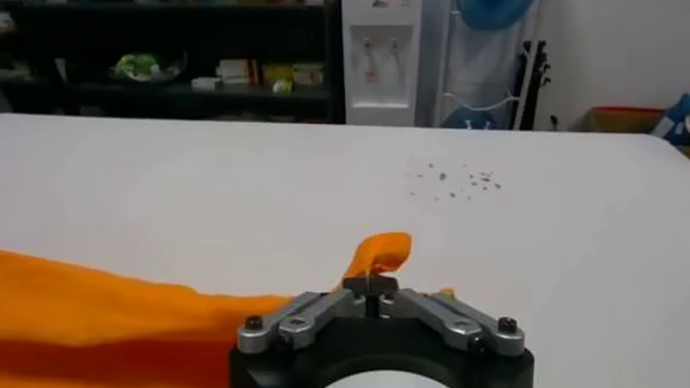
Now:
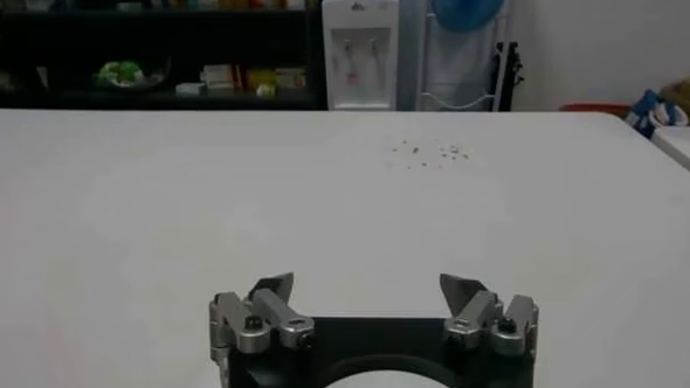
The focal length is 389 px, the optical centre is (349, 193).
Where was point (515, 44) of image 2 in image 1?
[543, 44]
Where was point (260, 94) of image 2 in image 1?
[276, 90]
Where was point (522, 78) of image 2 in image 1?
[548, 79]
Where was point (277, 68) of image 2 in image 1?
[294, 64]
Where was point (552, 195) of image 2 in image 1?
[595, 239]
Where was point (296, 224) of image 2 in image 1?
[310, 265]
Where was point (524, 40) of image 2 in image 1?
[552, 38]
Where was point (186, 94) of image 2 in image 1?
[202, 88]
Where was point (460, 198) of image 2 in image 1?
[491, 238]
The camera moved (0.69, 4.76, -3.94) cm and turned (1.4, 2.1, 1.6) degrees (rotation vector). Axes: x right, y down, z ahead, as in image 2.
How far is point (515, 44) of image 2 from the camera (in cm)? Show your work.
In image 1: (543, 44)
Lens distortion: small
Corrected for the turn = (543, 44) rotated by (-1.4, -2.1, -1.6) degrees = (520, 52)
Disparity in y = 52 - 44 = 8 px, too small to triangulate
Depth ~ 170.7 cm
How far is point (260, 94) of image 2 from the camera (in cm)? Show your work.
In image 1: (276, 90)
Lens distortion: small
Corrected for the turn = (276, 90) rotated by (-1.4, -2.1, -1.6) degrees = (259, 102)
Disparity in y = 102 - 94 = 8 px, too small to triangulate
Depth ~ 178.8 cm
